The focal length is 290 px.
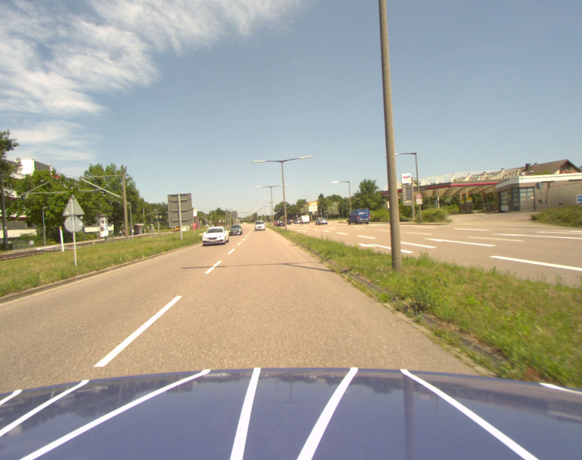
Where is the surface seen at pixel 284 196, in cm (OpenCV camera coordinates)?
(-105, -404, 3469)

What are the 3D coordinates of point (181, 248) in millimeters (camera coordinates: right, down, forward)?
(-8065, 1358, 20043)

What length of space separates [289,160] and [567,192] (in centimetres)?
3498

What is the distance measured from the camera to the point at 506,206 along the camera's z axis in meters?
44.7

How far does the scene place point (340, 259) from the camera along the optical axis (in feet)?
33.2

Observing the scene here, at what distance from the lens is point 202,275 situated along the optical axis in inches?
371

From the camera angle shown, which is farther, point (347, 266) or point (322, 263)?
point (322, 263)

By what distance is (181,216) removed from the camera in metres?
27.2

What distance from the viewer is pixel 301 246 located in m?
17.1

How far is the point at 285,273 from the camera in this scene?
30.5ft

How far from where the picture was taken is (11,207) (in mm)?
26507

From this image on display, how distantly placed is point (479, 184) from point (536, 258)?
1861 inches

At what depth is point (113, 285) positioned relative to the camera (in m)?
8.19

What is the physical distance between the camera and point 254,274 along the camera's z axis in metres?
9.28

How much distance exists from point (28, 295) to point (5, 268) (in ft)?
21.8

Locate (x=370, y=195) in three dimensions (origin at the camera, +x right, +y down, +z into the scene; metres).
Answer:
(16.87, -7.65, 65.75)

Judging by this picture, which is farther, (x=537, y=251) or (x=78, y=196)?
(x=78, y=196)

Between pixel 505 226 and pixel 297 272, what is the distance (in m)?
22.7

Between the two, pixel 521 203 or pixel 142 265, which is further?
pixel 521 203

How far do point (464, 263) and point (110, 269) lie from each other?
12.6 metres

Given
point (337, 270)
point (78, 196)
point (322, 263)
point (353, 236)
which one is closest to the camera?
point (337, 270)

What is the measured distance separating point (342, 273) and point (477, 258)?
524 cm

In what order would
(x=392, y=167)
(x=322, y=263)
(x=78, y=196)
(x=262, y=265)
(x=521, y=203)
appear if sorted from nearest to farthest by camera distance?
(x=392, y=167) < (x=322, y=263) < (x=262, y=265) < (x=78, y=196) < (x=521, y=203)
